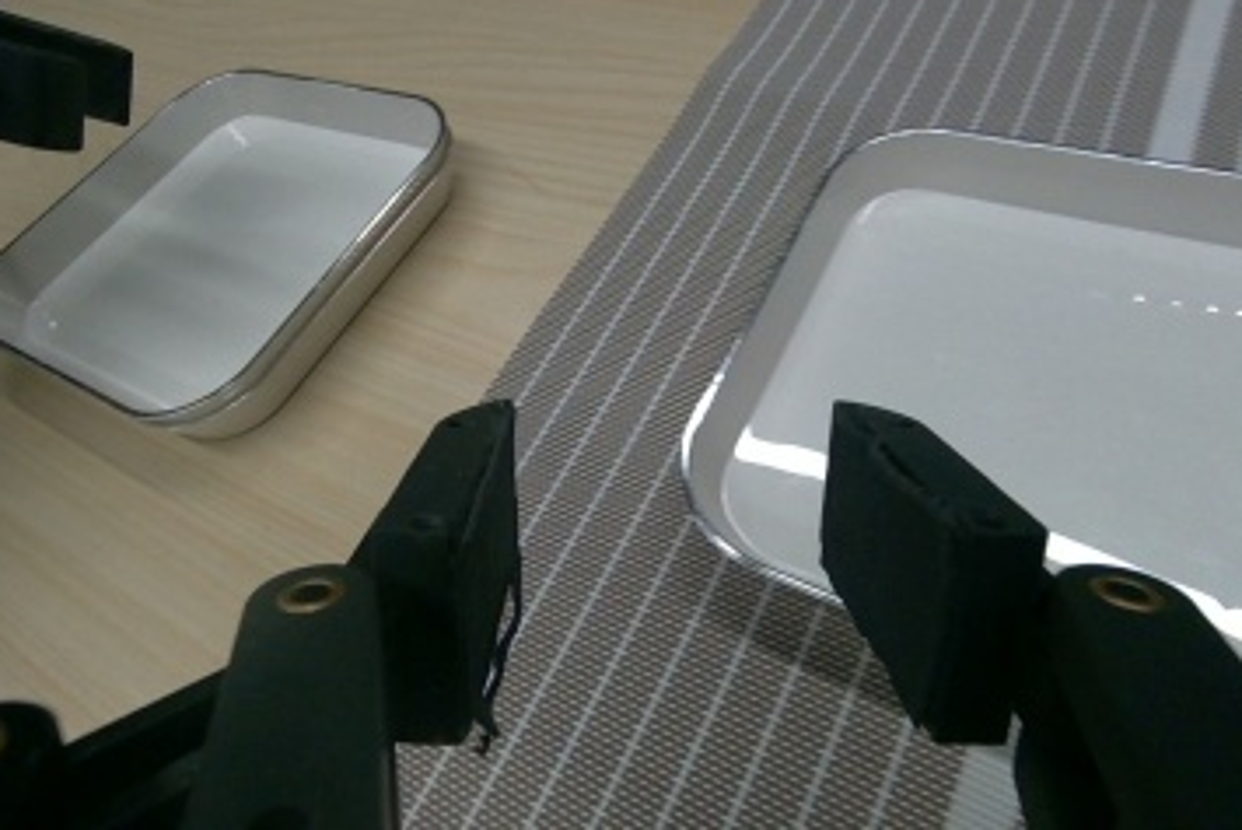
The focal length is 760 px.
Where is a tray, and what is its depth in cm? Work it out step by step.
Pixel: (180, 288)
Edge pixels: (82, 386), (376, 92)
Size in the image = sqrt((376 - 82)^2 + (386 - 92)^2) = 416 px
True size ≈ 15.3 cm
Depth = focal length * true size / size in the image = 760 * 15.3 / 416 = 28.0 cm
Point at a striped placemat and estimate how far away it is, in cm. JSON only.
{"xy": [697, 709], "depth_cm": 17.1}
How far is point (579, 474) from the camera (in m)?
0.211
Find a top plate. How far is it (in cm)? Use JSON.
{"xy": [1079, 302], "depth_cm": 20.8}
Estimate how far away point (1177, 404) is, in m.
0.187
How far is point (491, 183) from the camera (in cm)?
28.9
